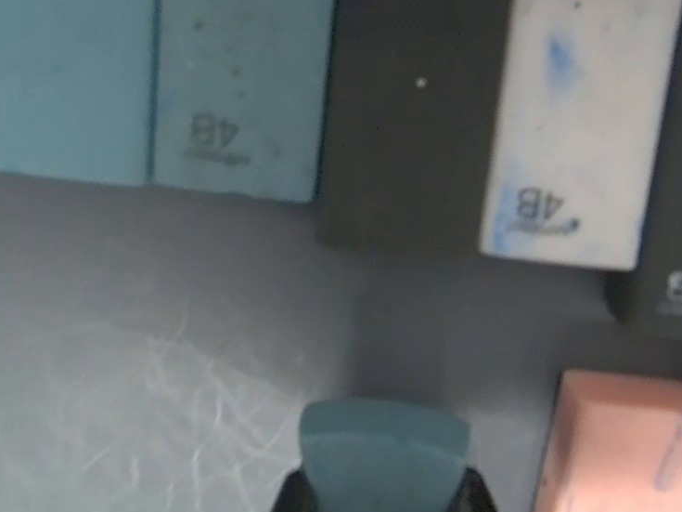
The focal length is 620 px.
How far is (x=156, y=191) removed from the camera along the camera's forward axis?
108 millimetres

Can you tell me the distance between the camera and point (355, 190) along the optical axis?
91 millimetres

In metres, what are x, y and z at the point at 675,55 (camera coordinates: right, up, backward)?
(0.048, 0.027, -0.082)

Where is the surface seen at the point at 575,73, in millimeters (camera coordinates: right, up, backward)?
(33, 24, -83)

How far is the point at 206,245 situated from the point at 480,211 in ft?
0.16

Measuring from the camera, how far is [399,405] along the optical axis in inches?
3.83

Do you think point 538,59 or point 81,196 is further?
point 81,196

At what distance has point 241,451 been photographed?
124 millimetres

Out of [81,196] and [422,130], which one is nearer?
[422,130]

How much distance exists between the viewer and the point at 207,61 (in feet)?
0.28

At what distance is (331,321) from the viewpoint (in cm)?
11.4

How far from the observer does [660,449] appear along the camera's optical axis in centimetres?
10.4

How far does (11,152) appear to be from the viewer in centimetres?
9.2

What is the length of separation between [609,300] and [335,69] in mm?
58

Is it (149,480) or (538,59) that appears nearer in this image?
(538,59)

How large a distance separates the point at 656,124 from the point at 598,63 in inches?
0.48

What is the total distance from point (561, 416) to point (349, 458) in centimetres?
4.2

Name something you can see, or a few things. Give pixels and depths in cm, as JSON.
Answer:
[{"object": "eraser", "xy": [384, 447], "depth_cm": 9.1}]
